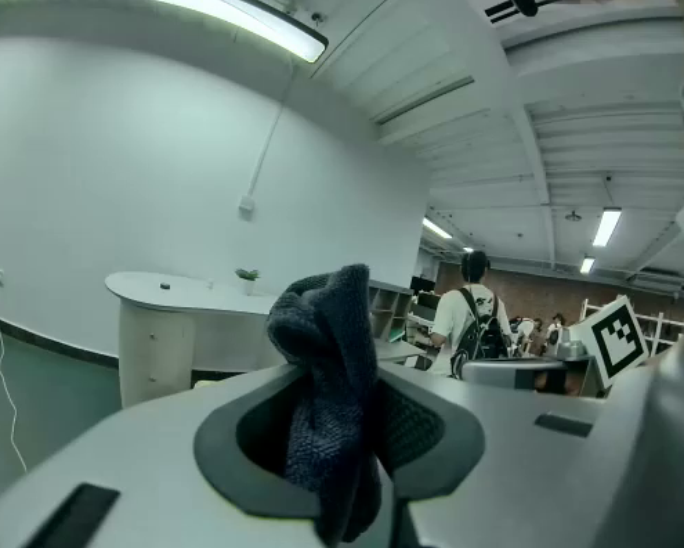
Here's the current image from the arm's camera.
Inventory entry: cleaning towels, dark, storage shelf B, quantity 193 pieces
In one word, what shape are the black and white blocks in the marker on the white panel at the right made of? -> Squares
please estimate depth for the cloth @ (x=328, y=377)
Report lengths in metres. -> The depth is 0.09 m.
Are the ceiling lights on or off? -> They are on
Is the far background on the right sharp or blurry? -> Somewhat blurry
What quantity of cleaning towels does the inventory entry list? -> 193 pieces
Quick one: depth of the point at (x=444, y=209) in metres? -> 3.63 m, roughly.
